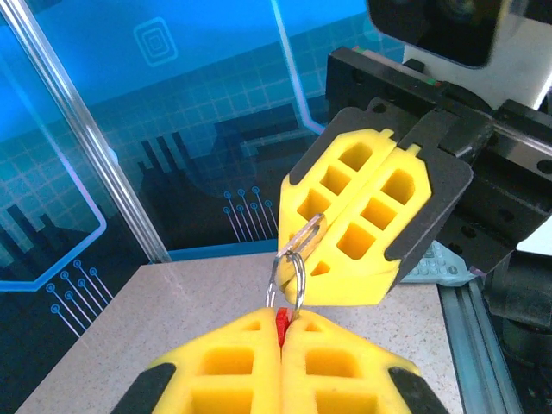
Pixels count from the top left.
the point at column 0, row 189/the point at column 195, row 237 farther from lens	the point at column 195, row 237
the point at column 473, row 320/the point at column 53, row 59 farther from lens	the point at column 53, row 59
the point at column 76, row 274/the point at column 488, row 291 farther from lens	the point at column 76, row 274
